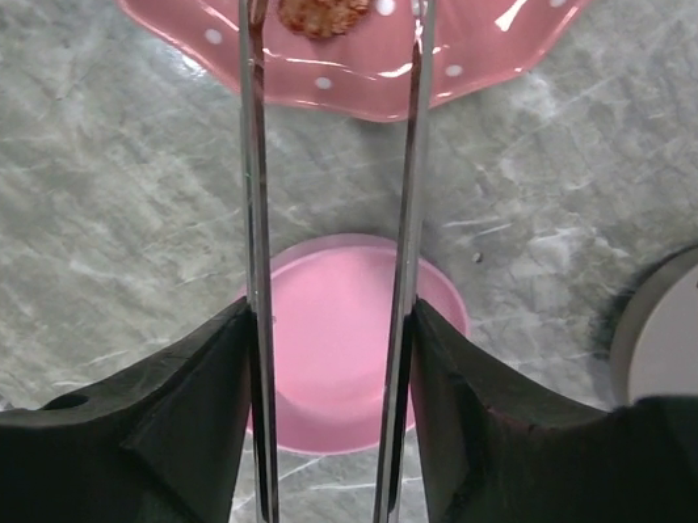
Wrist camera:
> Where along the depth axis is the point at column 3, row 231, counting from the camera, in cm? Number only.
23.3
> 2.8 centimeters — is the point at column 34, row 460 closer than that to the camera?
no
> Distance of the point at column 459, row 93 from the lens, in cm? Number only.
18.0
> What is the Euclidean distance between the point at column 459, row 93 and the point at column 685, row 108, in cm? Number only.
10.1
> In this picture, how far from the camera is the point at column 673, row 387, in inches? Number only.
10.7
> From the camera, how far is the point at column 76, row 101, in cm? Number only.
20.6
